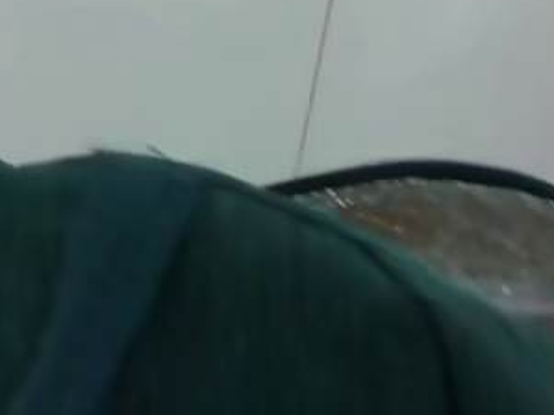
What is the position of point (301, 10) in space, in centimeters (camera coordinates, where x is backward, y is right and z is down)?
(-66.3, 1.4, -11.6)

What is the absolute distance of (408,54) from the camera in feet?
2.461

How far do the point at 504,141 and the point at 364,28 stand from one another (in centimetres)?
19.2

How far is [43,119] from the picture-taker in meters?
0.535

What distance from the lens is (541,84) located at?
0.881 meters

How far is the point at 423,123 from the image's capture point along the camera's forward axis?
77.3 cm

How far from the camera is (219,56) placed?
2.028 feet

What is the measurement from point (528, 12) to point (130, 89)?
0.391 m

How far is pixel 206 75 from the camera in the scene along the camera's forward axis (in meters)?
0.613

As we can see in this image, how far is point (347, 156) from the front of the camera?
2.350 ft

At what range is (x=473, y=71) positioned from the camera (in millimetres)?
810

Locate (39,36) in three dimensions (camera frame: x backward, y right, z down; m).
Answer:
(-0.527, -0.112, -0.082)

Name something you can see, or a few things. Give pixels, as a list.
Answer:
- bag (210,410)
